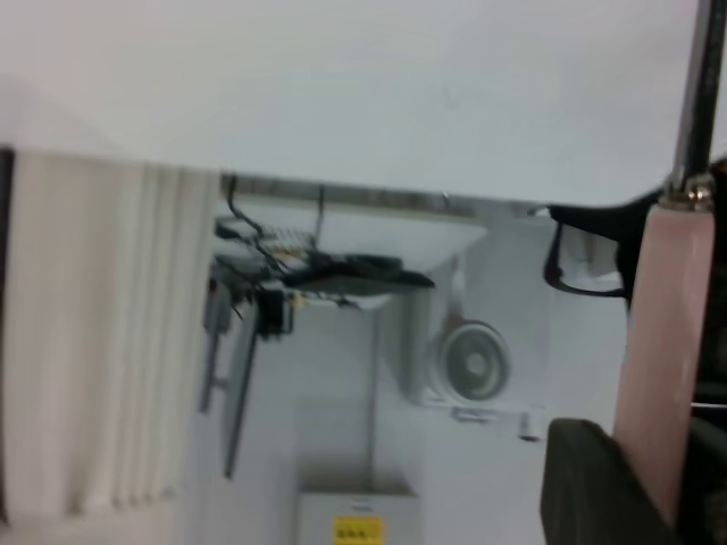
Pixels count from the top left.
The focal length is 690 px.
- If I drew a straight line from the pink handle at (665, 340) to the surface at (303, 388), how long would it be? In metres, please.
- 3.39 m
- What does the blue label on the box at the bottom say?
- The label on the box at the bottom is yellow, not blue, and its text is too blurry to read.
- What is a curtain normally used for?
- It is used to block light or give privacy.
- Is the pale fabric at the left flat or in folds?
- Hanging in folds
